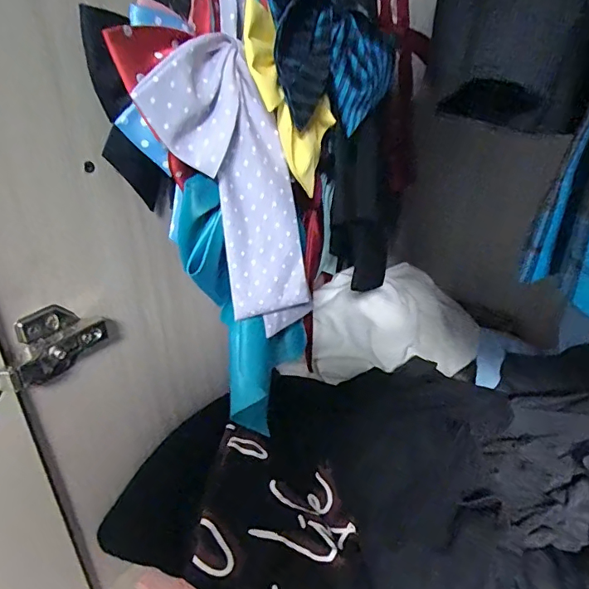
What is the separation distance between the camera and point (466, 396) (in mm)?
423

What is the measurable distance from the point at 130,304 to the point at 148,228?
2.56 inches

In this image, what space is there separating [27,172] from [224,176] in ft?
0.403

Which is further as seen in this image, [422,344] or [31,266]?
[422,344]

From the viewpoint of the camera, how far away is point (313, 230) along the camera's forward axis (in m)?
0.424

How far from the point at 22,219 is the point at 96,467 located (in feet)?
0.721

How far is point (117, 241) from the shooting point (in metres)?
0.382

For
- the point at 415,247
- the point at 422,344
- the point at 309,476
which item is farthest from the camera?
the point at 415,247

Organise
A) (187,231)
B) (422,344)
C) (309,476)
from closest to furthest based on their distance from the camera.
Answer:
(187,231), (309,476), (422,344)

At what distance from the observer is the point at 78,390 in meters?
0.381

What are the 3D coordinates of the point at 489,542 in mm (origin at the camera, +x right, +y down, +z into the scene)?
(145, 185, 369)

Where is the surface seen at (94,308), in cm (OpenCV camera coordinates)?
(-15.4, 1.1, 37.9)

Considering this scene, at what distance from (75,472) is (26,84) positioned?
0.952 ft

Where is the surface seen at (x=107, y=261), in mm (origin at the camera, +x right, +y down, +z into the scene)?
(-144, -25, 379)

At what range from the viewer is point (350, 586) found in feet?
1.271

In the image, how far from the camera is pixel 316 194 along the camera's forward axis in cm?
41.6

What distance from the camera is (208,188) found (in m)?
0.313

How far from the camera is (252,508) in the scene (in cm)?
42.1

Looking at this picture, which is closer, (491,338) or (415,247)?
(491,338)

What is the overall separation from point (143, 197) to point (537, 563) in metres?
0.418

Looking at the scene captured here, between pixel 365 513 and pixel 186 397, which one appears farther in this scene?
pixel 186 397

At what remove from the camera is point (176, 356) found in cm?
46.6

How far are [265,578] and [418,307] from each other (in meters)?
0.362
